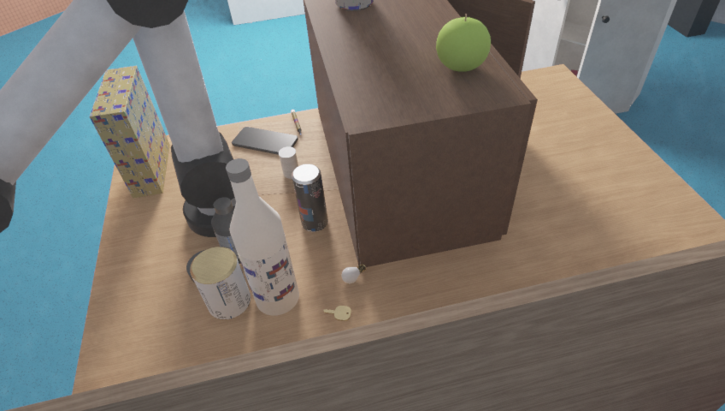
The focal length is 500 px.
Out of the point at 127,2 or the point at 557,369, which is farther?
the point at 557,369

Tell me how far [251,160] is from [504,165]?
1.928 ft

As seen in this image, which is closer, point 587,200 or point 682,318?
point 682,318

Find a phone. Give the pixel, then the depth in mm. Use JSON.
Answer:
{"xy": [263, 139], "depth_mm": 1170}

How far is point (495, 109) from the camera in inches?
28.00

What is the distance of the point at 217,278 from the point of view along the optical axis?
765mm

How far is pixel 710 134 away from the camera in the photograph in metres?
2.171

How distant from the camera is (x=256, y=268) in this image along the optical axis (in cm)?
74.9

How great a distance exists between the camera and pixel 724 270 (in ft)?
1.987

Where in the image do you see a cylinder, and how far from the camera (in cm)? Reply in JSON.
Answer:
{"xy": [288, 161], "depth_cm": 104.8}

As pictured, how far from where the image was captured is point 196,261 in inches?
31.15

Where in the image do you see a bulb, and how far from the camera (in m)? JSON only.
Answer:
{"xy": [352, 273], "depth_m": 0.862}

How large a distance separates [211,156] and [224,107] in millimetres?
1758

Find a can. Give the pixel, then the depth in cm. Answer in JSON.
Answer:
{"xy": [310, 197], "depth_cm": 89.8}

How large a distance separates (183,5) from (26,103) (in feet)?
0.794

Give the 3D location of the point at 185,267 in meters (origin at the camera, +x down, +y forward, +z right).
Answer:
(0.115, 0.925, -0.328)

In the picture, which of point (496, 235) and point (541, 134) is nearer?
point (496, 235)

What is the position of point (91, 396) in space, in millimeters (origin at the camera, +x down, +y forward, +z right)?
(192, 501, -272)

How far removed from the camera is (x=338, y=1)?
3.133 ft

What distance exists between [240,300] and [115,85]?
51.6 centimetres

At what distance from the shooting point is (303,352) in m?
0.523
